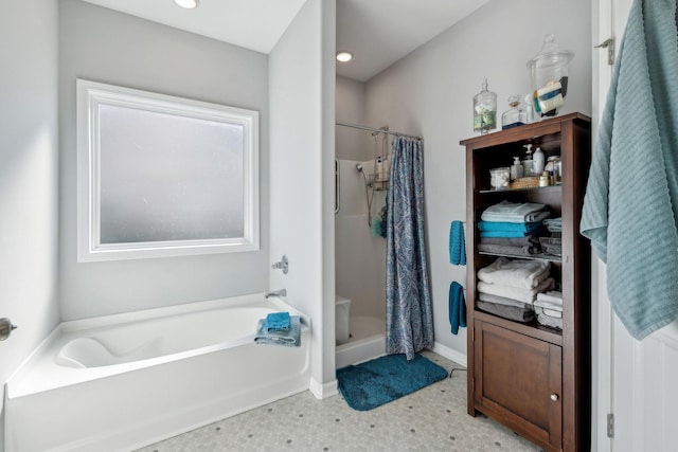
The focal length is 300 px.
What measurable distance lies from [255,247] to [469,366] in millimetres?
1924

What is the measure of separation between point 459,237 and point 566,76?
1.05 metres

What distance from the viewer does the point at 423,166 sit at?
2.61 meters

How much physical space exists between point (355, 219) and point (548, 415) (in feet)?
6.77

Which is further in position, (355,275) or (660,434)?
(355,275)

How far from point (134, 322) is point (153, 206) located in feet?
2.90

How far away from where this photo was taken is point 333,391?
6.55 ft

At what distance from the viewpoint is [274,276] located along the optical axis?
107 inches

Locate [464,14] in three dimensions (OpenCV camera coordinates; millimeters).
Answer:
(949, -1602, 2258)

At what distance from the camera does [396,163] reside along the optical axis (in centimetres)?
252

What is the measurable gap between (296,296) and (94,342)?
53.4 inches

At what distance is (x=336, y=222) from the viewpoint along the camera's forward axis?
296 centimetres

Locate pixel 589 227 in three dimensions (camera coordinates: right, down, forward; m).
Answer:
(0.87, 0.00, 1.03)

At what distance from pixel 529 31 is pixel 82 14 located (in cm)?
303

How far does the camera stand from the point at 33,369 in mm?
1554

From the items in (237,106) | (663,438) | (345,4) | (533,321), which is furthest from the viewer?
(237,106)

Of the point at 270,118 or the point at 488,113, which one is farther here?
the point at 270,118

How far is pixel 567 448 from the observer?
4.44 ft

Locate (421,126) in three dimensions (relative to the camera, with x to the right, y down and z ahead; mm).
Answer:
(730, -886, 2656)

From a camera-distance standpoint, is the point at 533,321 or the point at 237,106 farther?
the point at 237,106

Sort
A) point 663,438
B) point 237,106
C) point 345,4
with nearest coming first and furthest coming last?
point 663,438 → point 345,4 → point 237,106

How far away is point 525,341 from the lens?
1.51 m

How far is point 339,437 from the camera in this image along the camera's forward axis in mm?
1599
